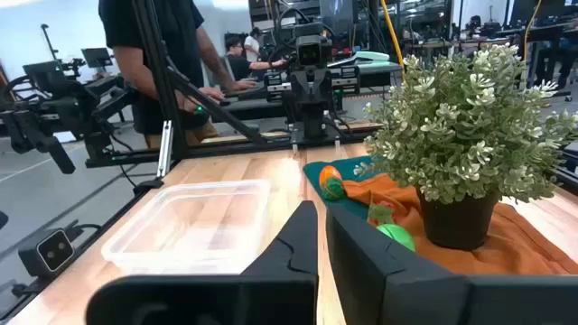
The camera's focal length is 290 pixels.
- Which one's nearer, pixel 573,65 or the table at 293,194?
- The table at 293,194
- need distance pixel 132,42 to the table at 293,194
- 0.617 m
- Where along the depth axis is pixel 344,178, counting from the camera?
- 0.555 m
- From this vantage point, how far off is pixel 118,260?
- 0.296 m
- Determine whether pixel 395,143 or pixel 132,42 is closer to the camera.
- Pixel 395,143
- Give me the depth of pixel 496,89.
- 0.250 m
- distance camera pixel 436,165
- 0.272 m
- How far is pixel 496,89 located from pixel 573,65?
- 4.700 m
